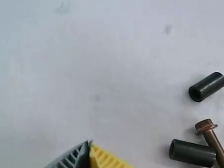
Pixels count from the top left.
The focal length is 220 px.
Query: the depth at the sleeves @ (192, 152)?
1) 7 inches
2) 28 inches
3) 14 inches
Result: 1) 7 inches
